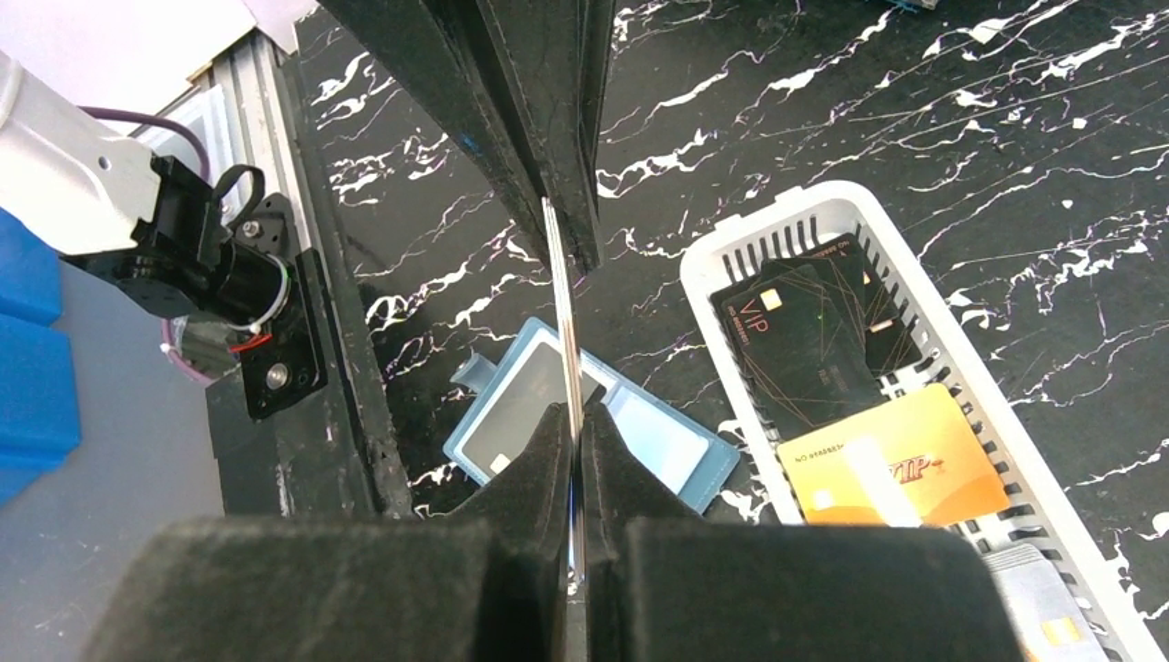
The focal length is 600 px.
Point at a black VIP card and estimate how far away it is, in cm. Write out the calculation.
Location: (801, 355)
Opposite edges: (769, 279), (829, 422)
Span in pixels = sqrt((829 - 769)^2 + (422 - 279)^2) = 155 px
Actual span: about 8.4 cm
Depth = focal length * actual span / span in pixels = 600 * 8.4 / 155 = 32.5 cm
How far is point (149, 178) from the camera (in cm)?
35.6
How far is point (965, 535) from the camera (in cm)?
27.8
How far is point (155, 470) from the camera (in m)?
0.480
